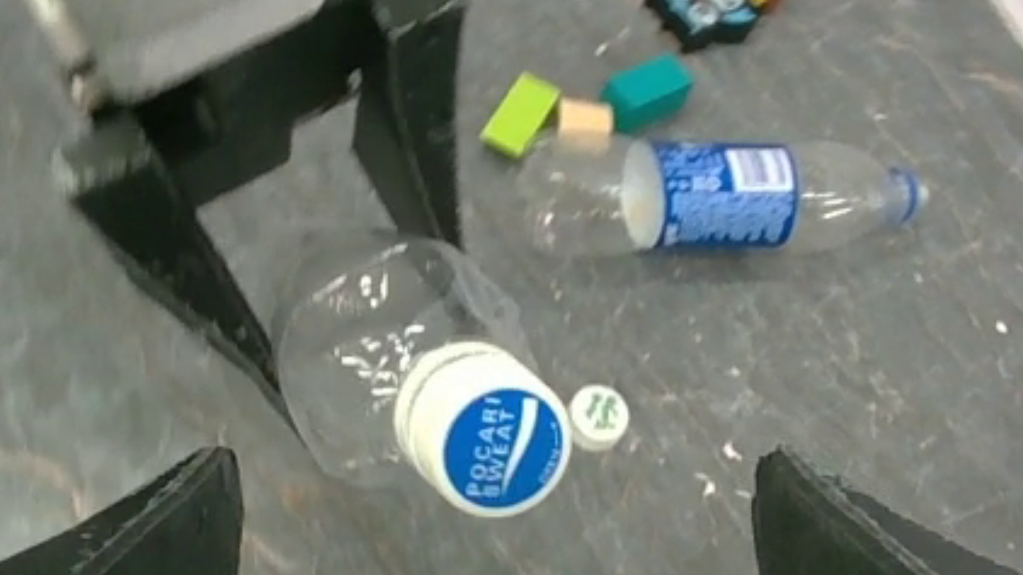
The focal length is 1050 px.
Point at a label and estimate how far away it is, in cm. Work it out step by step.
Position in the image: (730, 183)
Endpoints: (726, 144), (726, 248)
Size in pixels = 248 - 144 = 104 px
True size ≈ 5.3 cm
Distance from the camera = focal length × true size / size in pixels = 1050 × 5.3 / 104 = 53.5 cm
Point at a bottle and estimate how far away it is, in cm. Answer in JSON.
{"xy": [418, 396], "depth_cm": 21.1}
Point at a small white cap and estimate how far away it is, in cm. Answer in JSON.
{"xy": [595, 403], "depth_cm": 50.6}
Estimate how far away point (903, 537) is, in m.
0.107
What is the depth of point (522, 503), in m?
0.206
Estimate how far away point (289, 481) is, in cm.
46.4
